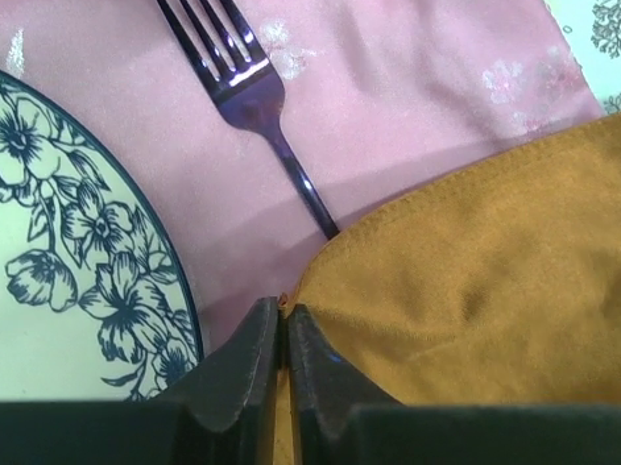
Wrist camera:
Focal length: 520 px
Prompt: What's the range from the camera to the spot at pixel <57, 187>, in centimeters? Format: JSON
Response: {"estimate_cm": 16.7}

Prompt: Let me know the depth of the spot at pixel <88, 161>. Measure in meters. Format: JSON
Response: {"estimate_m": 0.158}

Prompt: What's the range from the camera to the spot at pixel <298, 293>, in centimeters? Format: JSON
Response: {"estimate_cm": 15.1}

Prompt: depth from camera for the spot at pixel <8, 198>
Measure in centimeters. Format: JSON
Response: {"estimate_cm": 17.0}

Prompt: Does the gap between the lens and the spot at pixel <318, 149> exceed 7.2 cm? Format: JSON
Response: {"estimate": true}

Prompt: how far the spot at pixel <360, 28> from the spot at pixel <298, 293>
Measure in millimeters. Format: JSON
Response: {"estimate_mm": 89}

